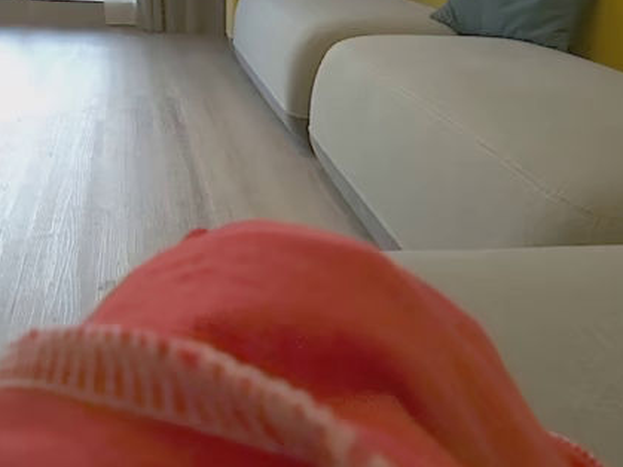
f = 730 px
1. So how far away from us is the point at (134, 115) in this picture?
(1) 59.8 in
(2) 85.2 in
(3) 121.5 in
2
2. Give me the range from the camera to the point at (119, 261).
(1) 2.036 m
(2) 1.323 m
2
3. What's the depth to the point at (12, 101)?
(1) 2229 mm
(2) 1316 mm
1
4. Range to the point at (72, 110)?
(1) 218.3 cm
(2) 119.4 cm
1
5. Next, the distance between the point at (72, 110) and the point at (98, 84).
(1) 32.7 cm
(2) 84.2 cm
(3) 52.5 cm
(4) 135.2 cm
1
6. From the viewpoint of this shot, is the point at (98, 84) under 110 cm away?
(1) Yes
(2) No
2
